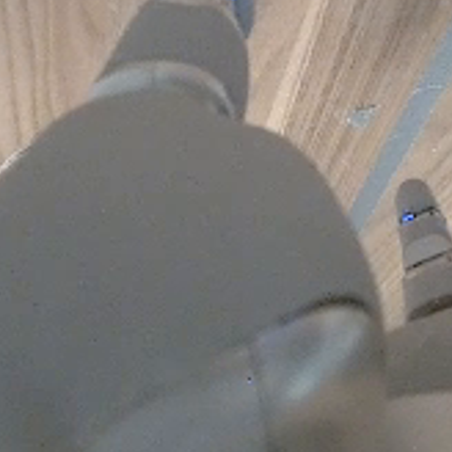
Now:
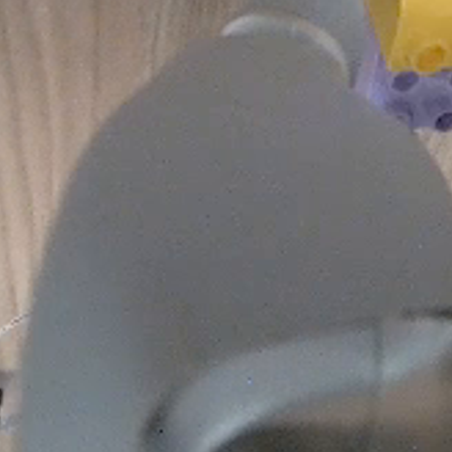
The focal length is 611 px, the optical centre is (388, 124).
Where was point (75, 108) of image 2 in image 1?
out of view
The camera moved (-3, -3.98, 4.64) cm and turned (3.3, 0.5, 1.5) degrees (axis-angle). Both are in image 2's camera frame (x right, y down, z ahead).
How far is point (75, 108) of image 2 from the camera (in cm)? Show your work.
Match in image 1: out of view, so can't triangulate
Depth by eye ≈ 17.9 cm
